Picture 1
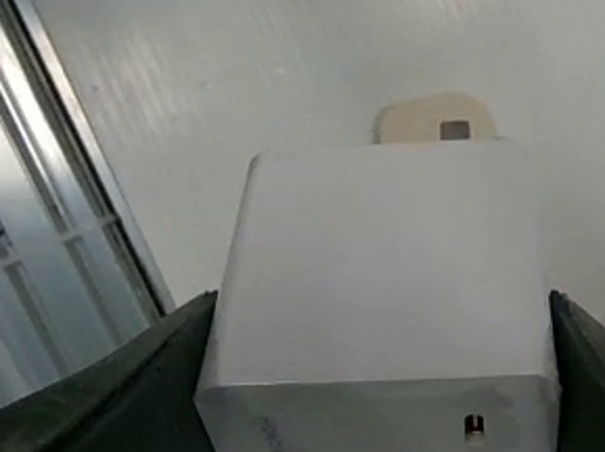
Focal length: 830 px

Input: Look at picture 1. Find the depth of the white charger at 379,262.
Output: Approximately 135 mm.
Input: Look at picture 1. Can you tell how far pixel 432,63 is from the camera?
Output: Around 373 mm.
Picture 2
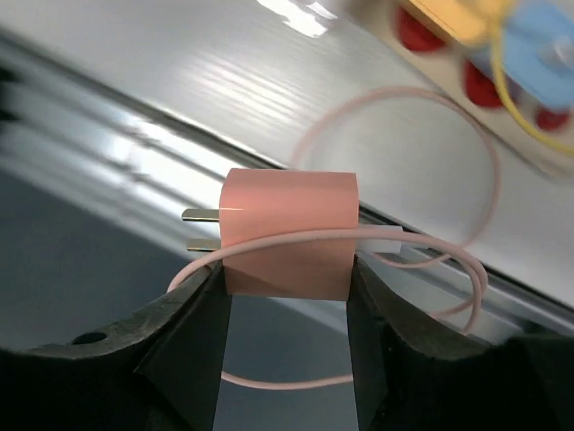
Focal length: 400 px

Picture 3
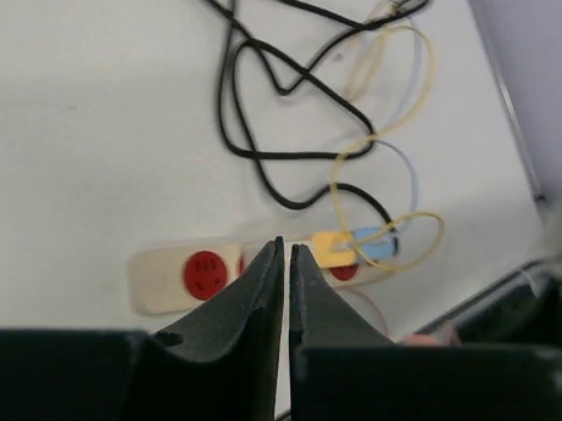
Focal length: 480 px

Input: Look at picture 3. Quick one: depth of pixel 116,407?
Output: Roughly 32 mm from the viewpoint.
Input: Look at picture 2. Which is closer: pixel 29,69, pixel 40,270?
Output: Pixel 29,69 sits closer.
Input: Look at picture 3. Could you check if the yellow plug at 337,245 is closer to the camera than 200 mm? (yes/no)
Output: No.
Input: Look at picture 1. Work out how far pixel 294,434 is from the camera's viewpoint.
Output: The depth is 128 mm.
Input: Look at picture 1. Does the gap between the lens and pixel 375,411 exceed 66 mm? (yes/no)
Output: Yes.
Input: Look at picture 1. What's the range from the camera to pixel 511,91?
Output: The camera is 373 mm from pixel 511,91.
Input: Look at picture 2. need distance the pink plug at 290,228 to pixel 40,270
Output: Around 331 mm, point to point.
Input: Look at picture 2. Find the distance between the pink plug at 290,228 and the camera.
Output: 122 mm or so.
